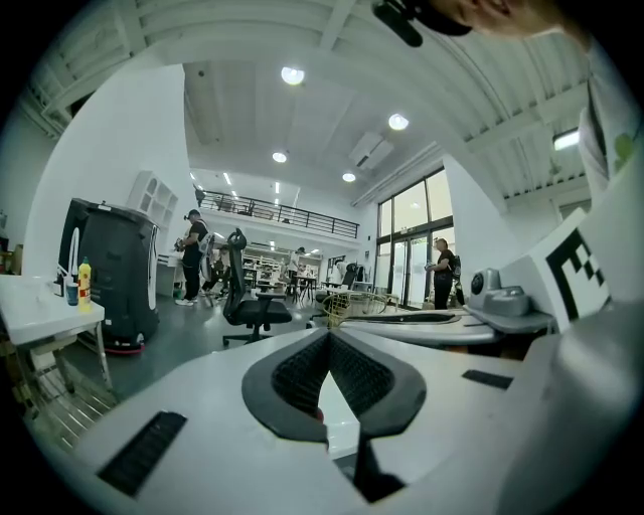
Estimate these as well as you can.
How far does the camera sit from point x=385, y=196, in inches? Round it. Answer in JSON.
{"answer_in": 221}
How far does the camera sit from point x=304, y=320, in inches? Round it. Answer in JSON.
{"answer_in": 96}
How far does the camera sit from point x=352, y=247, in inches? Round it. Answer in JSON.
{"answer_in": 260}
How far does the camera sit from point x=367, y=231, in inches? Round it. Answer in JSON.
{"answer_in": 249}
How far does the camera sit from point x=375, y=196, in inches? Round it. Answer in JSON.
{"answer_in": 228}
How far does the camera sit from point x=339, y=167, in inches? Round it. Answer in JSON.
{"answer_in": 212}
